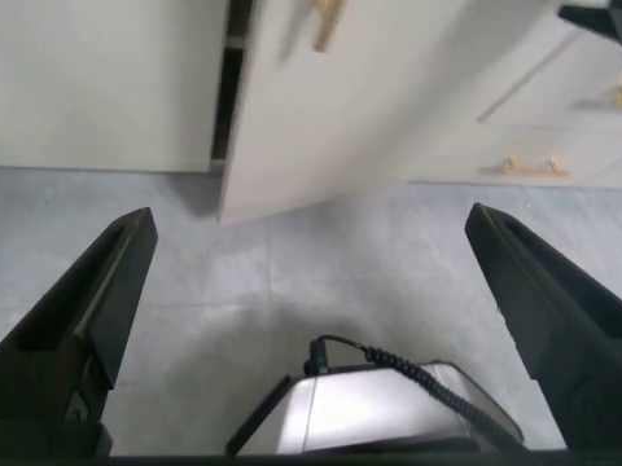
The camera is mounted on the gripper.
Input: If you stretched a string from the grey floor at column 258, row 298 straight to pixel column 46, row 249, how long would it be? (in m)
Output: 0.398
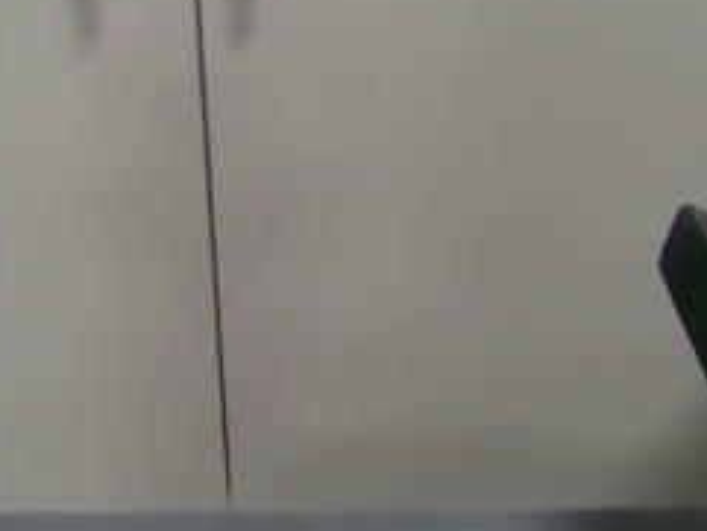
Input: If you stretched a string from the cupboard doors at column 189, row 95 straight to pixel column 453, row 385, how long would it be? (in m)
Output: 0.292
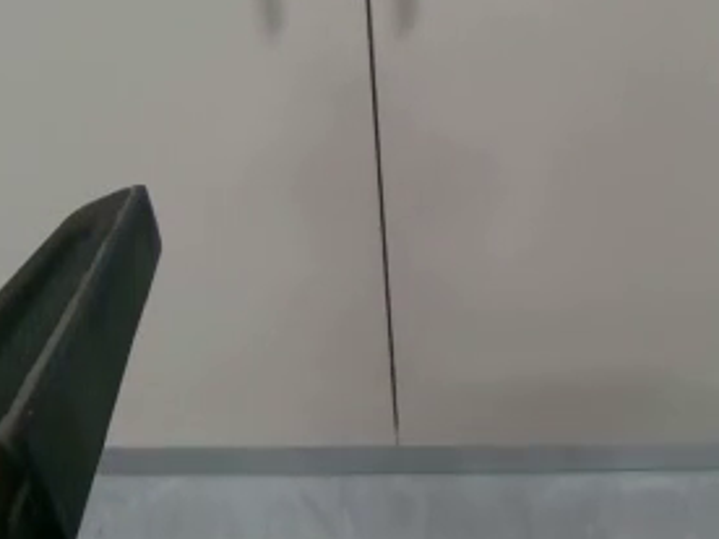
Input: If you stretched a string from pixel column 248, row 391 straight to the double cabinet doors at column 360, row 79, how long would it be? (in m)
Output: 0.312
